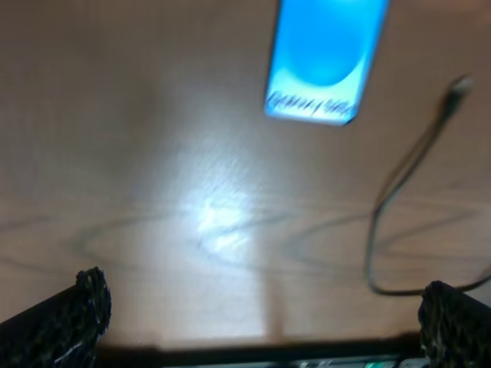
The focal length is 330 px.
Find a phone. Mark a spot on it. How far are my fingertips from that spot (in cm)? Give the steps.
Where the fingertips would meet: at (260, 302), depth ≈ 9.5 cm
Phone: at (328, 30), depth ≈ 23.2 cm
Ahead = object depth − fingertip depth = 23.2 − 9.5 = 13.7 cm
Right of the fingertips ≈ 4.6 cm
Down from the fingertips ≈ -14.2 cm
Straight-line distance = √(ahead² + right² + down²) = √(13.7² + 4.6² + (-14.2)²) = 20.3 cm
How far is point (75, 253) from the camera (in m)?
0.32
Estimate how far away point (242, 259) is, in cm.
34.3
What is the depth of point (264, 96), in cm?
26.3
